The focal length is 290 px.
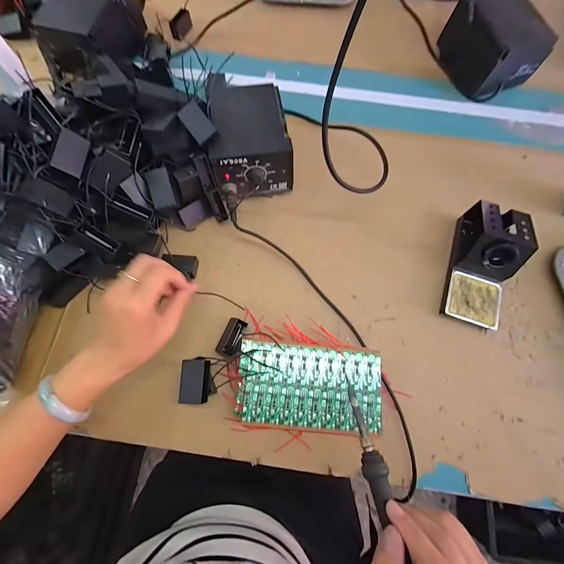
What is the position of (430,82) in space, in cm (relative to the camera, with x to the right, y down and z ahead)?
(28.9, -38.8, 56.2)

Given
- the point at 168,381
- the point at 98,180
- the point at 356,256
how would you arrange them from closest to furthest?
the point at 98,180 < the point at 168,381 < the point at 356,256

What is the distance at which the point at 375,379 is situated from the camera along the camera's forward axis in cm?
34.4

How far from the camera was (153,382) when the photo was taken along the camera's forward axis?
373 millimetres

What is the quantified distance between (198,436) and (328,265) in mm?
285

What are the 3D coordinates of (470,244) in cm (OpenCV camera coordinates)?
(25.4, -5.0, 39.0)

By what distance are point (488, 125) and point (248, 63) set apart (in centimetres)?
45.3

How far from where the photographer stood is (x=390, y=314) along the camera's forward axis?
1.334 feet

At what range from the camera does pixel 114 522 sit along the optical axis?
80.0 cm

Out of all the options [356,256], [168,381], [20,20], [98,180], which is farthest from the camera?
[20,20]

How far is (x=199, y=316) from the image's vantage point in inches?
15.96

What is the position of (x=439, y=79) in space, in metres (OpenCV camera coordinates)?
(0.313, -0.402, 0.575)

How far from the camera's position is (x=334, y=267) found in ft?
1.41

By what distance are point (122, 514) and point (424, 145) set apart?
3.935 ft

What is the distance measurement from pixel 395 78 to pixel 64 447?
108.3 cm

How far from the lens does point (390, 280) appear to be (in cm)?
42.2

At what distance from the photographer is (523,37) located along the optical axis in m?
0.43

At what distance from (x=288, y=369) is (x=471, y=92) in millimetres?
582

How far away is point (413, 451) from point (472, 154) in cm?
49.2

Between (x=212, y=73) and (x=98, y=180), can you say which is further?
(x=212, y=73)

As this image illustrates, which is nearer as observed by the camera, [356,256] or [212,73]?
[356,256]

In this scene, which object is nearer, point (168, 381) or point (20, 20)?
point (168, 381)

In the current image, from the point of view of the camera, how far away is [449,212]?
445 millimetres
